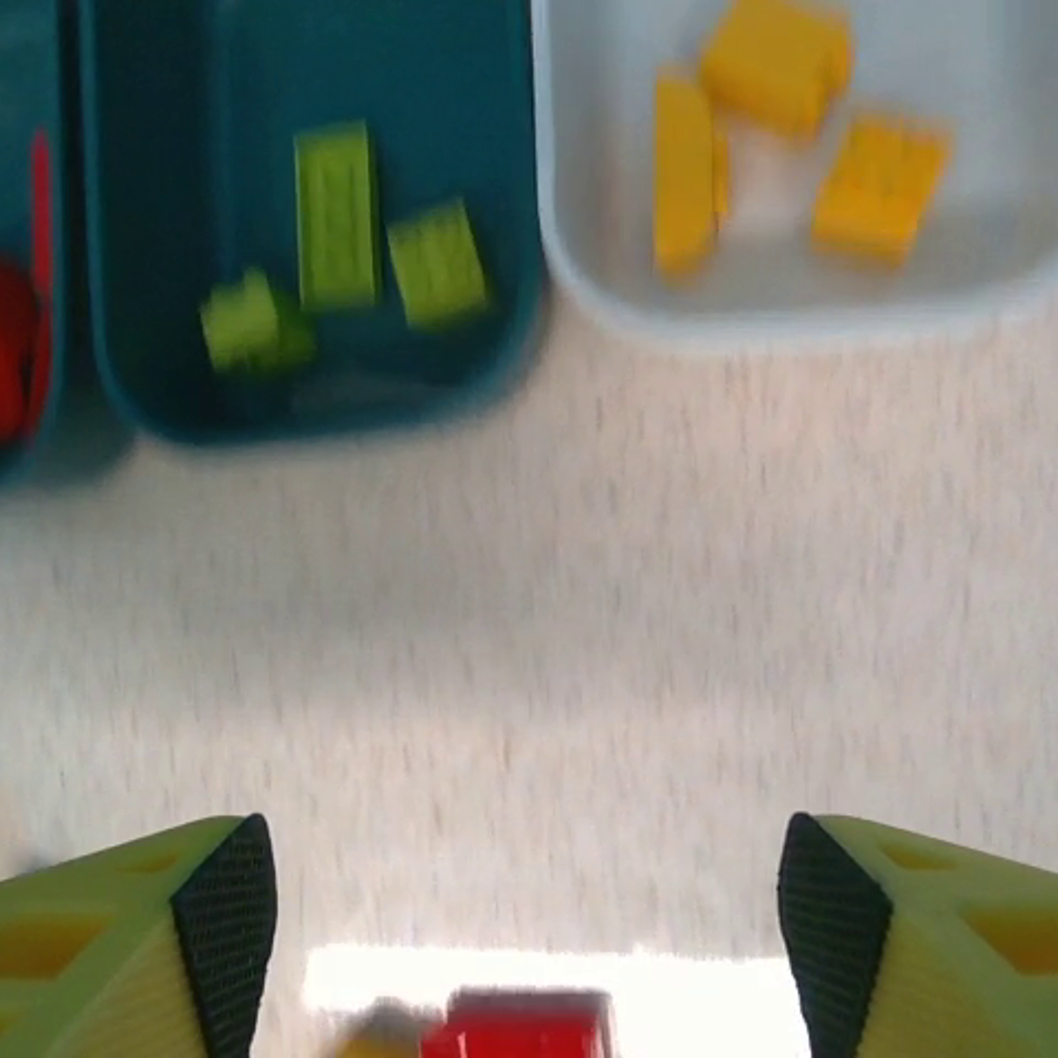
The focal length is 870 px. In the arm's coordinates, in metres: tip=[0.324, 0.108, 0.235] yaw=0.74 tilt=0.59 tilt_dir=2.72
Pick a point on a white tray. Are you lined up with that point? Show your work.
White tray: pixel (1019, 91)
Spot straight below the gripper: (688, 678)
Offset right in the picture ~ 0.114 m
Offset up in the picture ~ 0.193 m
Picture right, in the arm's axes = (cos(yaw), sin(yaw)) = (cos(0.74), sin(0.74)) = (0.738, 0.674)
Picture up, in the arm's axes = (-sin(yaw), cos(yaw)) = (-0.674, 0.738)
Move = offset right * picture right + offset up * picture up = 0.114 * (0.738, 0.674) + 0.193 * (-0.674, 0.738) = (-0.046, 0.219) m
Target = tip + move = (0.324, 0.108) + (-0.046, 0.219) = (0.278, 0.327) m
Length of the move = sqrt((-0.046)**2 + 0.219**2) = 0.224 m
Lined up (within 0.02 m)? 0.224 >= 0.02, so no
